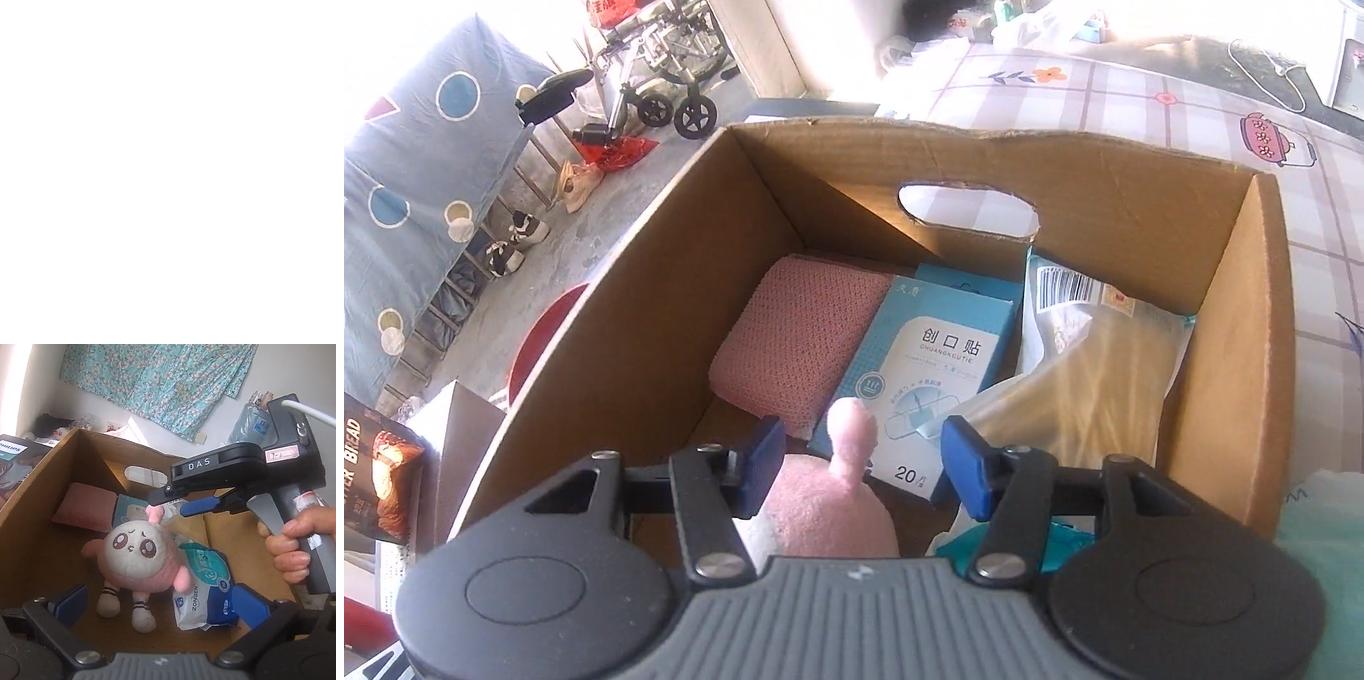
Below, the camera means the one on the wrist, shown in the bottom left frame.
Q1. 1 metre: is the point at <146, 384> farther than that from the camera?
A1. yes

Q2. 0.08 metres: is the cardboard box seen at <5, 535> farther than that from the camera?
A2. yes

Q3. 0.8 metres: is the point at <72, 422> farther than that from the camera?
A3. yes

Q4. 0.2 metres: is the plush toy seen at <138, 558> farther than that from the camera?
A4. yes

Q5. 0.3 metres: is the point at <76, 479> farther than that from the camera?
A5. yes

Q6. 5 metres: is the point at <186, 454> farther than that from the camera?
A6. no

